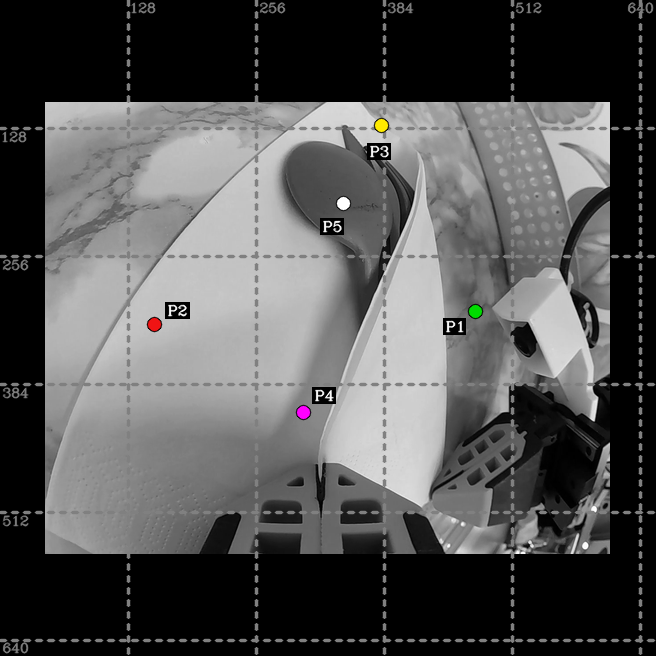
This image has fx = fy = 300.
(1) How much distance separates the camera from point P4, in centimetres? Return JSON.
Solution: {"value_cm": 9.1}
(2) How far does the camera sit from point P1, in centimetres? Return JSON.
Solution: {"value_cm": 18.6}
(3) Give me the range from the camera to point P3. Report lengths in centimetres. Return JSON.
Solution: {"value_cm": 12.1}
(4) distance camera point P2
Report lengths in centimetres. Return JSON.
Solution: {"value_cm": 6.3}
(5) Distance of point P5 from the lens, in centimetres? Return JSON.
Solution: {"value_cm": 8.6}
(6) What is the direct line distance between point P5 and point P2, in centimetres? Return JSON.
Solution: {"value_cm": 6.4}
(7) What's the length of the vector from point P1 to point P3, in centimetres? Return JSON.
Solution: {"value_cm": 13.6}
